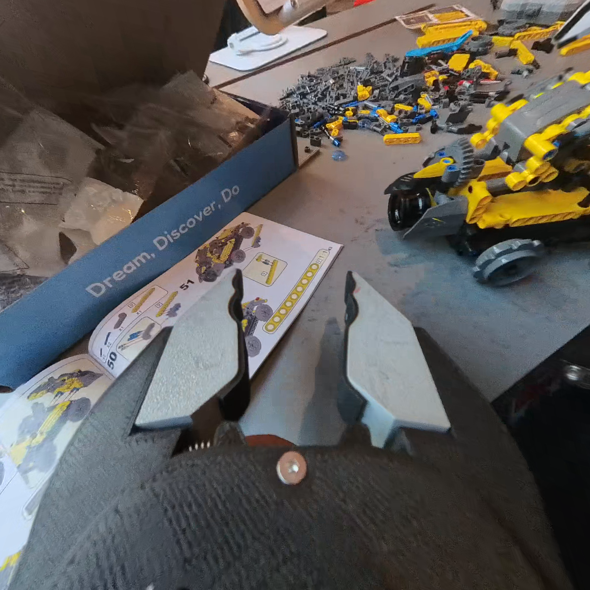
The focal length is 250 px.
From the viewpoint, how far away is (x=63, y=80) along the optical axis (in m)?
0.196

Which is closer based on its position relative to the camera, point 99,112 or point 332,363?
point 332,363

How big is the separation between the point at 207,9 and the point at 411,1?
2.223 ft

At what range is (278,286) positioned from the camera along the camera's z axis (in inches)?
7.98

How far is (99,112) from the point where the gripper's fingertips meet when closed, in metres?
0.244

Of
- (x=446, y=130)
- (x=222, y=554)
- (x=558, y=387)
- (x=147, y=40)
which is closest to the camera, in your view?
(x=222, y=554)

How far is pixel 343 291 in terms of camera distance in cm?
19.5

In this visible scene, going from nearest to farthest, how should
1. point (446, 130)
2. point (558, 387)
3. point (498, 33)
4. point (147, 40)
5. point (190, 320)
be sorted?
1. point (190, 320)
2. point (558, 387)
3. point (147, 40)
4. point (446, 130)
5. point (498, 33)

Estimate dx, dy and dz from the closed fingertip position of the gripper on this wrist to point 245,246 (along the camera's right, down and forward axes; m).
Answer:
(-0.045, -0.030, 0.079)

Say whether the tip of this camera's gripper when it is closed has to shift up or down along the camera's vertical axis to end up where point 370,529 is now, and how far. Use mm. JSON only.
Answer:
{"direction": "down", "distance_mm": 55}

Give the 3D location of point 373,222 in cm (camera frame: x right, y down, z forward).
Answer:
(7.3, -6.8, 23.0)

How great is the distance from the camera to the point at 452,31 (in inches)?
15.85

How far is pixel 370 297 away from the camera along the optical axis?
107 mm

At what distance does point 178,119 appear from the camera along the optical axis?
0.218 m

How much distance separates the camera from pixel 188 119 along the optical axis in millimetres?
219

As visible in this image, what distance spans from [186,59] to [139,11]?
0.061 m

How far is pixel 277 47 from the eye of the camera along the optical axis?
1.688ft

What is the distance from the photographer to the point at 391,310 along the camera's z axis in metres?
0.100

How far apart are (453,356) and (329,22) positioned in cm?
79.1

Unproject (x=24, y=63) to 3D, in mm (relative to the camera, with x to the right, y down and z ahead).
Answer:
(-188, -160, 171)

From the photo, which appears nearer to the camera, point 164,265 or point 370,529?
point 370,529

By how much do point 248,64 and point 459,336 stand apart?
60.9cm

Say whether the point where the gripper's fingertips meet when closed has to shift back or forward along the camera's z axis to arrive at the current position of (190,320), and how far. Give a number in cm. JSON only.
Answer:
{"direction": "back", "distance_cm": 5.8}

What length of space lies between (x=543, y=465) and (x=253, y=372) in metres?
0.163

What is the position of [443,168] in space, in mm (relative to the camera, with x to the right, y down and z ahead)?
(97, -83, 162)

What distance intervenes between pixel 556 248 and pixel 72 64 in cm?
39.9

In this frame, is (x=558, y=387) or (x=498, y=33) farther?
(x=498, y=33)
